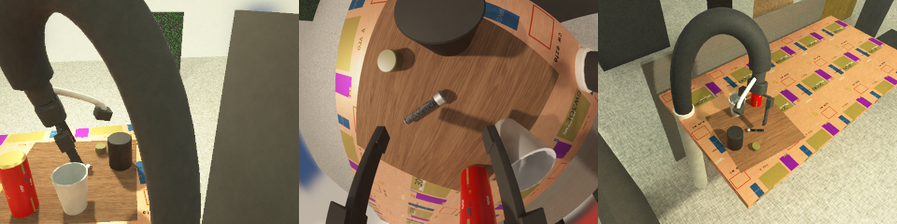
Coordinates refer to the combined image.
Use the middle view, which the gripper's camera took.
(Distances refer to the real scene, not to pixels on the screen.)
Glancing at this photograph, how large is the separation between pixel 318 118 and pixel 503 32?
8.953ft

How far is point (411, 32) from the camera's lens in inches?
2.39

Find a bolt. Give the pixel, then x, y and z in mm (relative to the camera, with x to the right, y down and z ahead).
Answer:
[427,107], at (-28, -6, 152)

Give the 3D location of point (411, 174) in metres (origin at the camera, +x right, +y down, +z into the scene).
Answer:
(-0.084, 0.142, 0.231)

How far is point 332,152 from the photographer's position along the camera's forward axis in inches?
59.54

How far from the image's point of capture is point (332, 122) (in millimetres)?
1193

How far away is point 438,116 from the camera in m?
0.171

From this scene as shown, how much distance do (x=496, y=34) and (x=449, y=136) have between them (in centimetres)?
16.3

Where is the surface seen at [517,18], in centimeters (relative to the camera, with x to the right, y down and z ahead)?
(9.8, -13.0, 10.9)

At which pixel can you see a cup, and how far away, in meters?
(522, 148), 0.089 meters

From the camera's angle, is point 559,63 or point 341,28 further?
point 341,28

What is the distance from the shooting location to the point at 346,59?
0.147 m

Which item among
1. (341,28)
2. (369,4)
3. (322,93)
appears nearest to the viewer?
(369,4)

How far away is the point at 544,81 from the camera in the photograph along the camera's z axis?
0.137m

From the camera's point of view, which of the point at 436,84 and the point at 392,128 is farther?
the point at 392,128

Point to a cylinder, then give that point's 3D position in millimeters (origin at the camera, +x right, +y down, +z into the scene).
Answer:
(440, 18), at (-4, -57, 56)

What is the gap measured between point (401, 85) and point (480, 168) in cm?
19.2

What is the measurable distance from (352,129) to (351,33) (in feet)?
0.654

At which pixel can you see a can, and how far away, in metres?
[476,199], 0.131 metres

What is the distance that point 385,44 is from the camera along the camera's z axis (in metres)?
0.137

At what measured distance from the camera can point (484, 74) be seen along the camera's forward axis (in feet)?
0.474
